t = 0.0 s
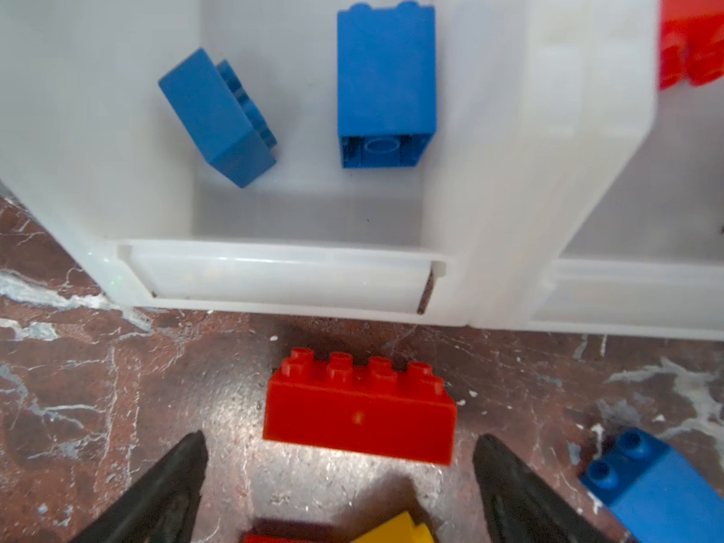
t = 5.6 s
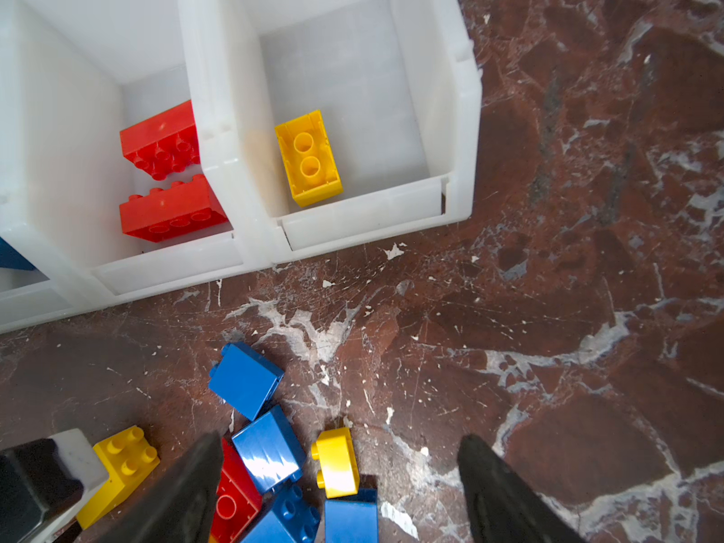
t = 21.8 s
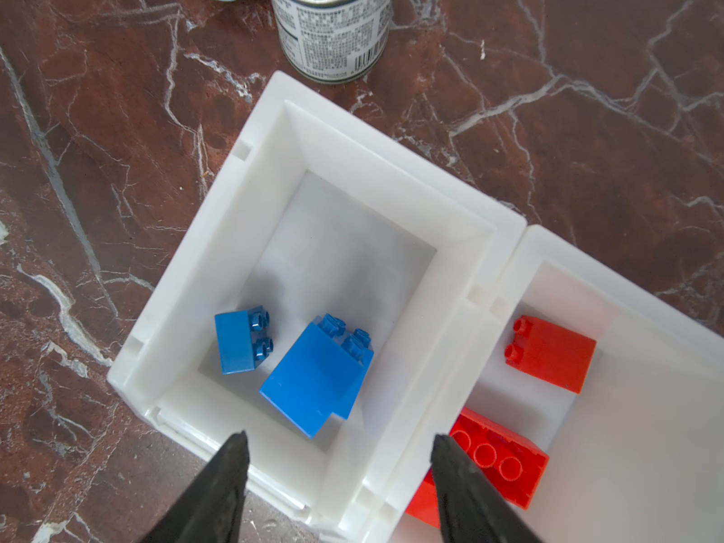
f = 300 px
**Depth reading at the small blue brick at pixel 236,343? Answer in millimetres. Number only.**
165

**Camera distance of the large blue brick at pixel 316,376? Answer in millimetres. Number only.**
137

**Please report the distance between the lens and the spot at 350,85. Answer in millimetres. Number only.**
207

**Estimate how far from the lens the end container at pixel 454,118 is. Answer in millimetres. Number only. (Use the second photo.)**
147

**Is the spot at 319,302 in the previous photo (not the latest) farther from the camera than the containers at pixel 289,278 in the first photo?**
yes

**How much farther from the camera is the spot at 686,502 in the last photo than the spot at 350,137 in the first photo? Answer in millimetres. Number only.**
27

